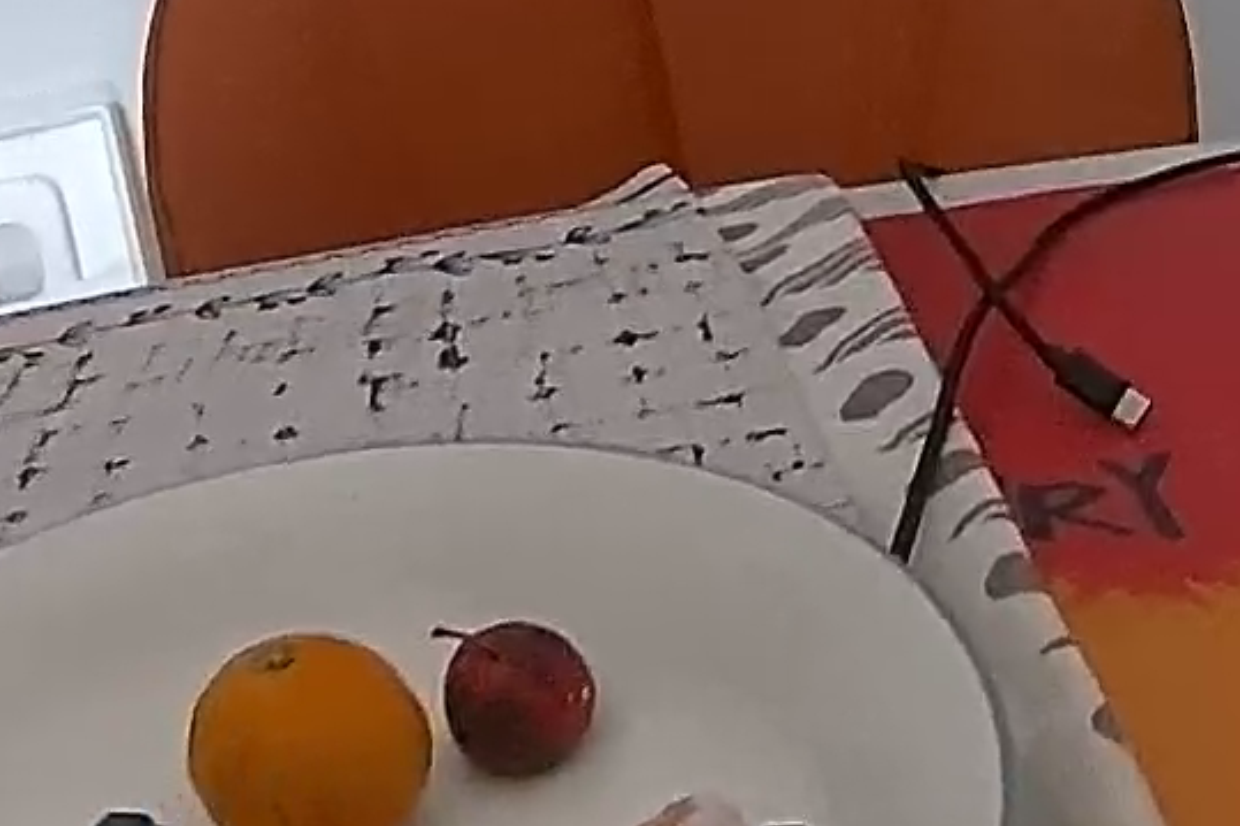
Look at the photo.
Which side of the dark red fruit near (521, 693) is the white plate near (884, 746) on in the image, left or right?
Right.
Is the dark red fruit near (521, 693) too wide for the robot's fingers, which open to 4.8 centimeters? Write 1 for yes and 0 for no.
0
